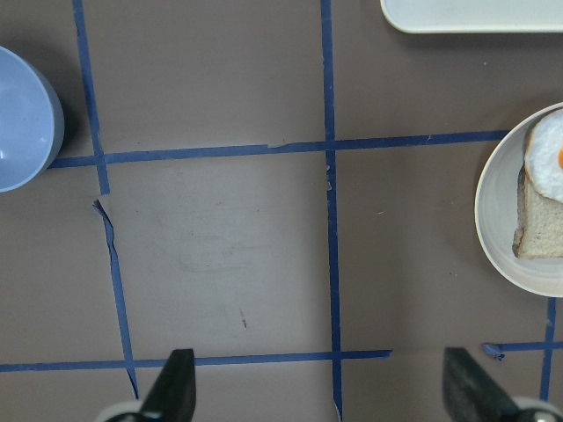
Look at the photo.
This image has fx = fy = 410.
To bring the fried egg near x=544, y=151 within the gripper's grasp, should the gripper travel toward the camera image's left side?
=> No
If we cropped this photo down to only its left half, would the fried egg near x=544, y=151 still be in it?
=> No
